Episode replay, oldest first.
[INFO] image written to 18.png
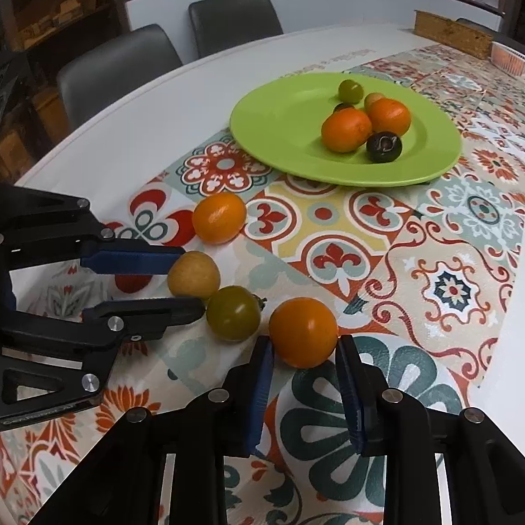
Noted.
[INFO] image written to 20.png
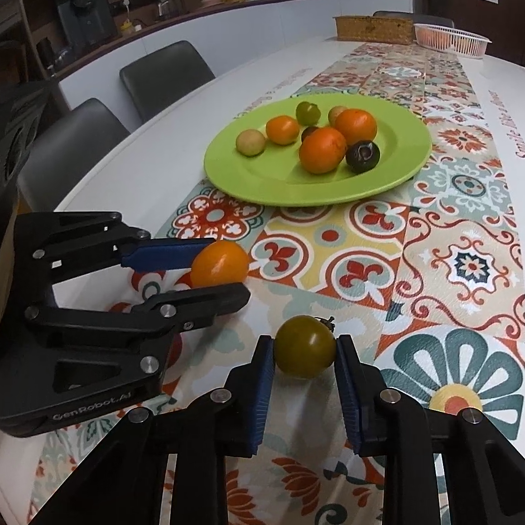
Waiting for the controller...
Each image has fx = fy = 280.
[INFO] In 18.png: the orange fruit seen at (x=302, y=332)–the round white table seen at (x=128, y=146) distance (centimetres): 29.6
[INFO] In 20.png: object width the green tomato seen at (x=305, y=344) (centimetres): 2.6
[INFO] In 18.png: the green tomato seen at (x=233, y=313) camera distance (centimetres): 12.8
